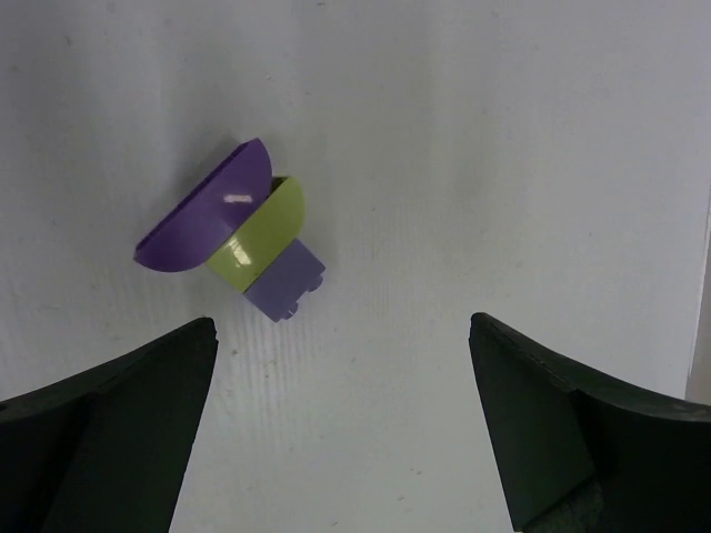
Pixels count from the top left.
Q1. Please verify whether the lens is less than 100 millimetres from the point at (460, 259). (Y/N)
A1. N

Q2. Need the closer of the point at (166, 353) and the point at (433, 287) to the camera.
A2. the point at (166, 353)

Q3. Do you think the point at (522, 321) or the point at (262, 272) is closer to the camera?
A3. the point at (262, 272)

